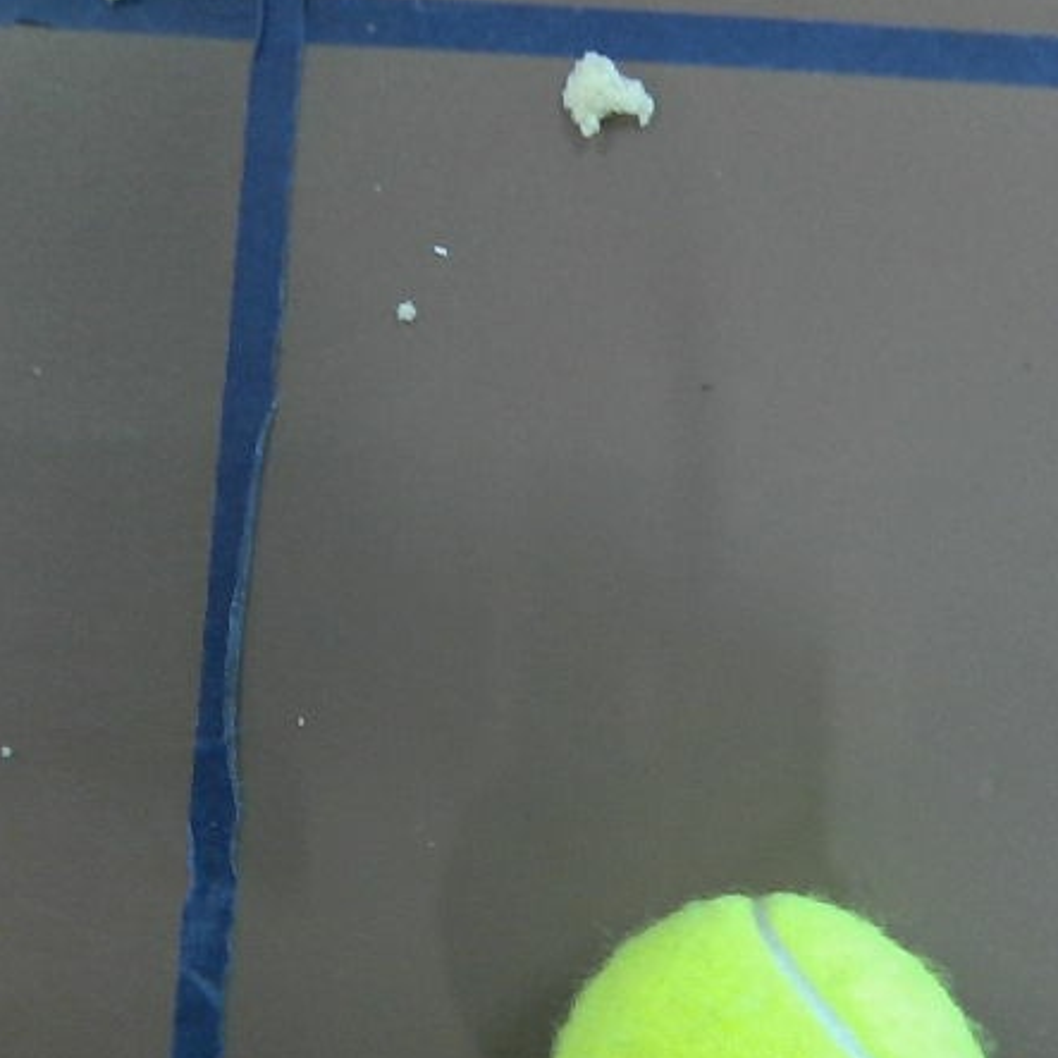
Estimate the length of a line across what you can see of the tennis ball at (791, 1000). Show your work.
Actual span ~ 5.6 cm
Opposite edges: (579, 1000), (951, 1000)
Apparent span = 951 - 579 = 372 px
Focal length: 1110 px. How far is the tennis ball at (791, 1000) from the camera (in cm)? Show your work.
Depth = focal length * actual span / apparent span = 1110 * 5.6 / 372 = 16.7 cm
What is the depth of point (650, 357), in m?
0.207
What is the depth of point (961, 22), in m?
0.208
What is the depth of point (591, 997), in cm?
16.7
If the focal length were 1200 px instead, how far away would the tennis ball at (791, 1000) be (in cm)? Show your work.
Depth = focal length * actual span / apparent span = 1200 * 5.6 / 372 = 18.1 cm
